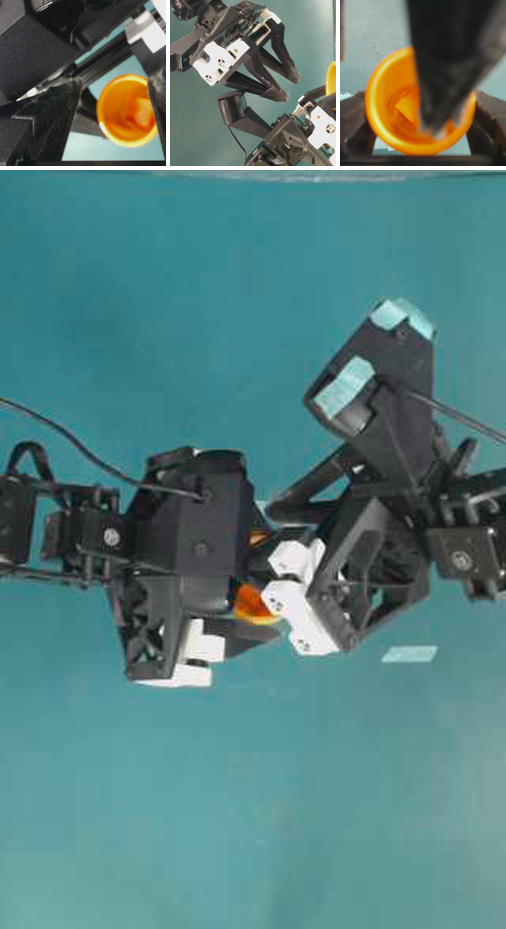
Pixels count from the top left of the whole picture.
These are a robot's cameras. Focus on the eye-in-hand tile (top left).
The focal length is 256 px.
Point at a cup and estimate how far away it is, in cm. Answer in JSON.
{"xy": [124, 111], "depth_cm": 22.4}
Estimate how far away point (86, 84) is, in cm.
20.0
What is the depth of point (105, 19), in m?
0.161
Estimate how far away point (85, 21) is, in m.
0.162
